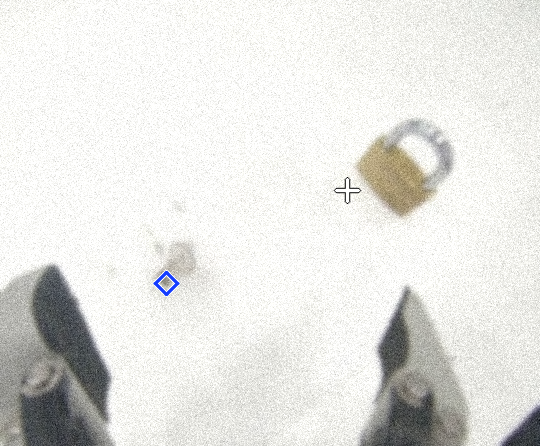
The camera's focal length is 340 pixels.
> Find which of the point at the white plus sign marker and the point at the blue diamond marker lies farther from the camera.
Of the point at the white plus sign marker and the point at the blue diamond marker, the more distant from the viewpoint is the point at the white plus sign marker.
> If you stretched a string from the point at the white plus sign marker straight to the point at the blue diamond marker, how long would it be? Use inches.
The straight-line distance between the point at the white plus sign marker and the point at the blue diamond marker is 5.0 inches.
